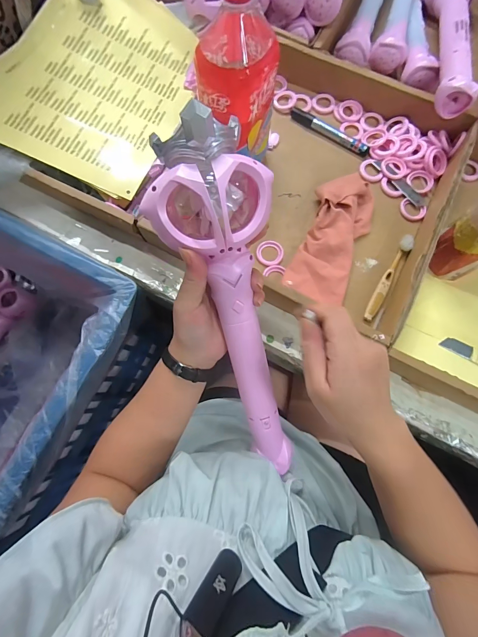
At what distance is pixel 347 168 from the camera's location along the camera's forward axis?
0.47 meters

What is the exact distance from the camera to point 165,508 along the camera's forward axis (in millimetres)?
243

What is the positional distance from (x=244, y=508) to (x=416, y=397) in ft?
0.89

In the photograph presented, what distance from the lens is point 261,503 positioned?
27.3cm

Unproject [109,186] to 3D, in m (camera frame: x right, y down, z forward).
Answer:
(-0.172, -0.176, 0.417)

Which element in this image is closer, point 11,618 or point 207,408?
point 11,618

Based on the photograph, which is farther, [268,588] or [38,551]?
[268,588]

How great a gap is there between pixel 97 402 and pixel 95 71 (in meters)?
0.51

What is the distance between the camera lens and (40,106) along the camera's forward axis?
1.379 ft

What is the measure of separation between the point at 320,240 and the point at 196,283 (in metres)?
0.23

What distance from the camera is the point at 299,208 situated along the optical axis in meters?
0.46

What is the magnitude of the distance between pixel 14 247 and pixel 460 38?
695 millimetres

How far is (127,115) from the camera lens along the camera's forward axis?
1.453 feet

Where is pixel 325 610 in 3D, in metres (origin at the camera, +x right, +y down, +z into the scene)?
(0.049, 0.165, 0.176)

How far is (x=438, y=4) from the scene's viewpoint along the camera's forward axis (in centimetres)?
49.8

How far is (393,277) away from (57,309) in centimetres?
78.8

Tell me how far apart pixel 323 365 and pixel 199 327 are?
114mm

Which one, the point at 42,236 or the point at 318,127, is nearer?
the point at 42,236

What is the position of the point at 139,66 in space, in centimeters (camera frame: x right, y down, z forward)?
(-14.7, -37.4, 46.4)

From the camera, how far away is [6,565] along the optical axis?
0.502 ft

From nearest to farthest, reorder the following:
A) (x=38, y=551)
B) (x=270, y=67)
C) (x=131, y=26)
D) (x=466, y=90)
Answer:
(x=38, y=551), (x=270, y=67), (x=466, y=90), (x=131, y=26)

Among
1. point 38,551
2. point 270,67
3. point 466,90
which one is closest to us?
point 38,551

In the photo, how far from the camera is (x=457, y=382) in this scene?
0.35 meters
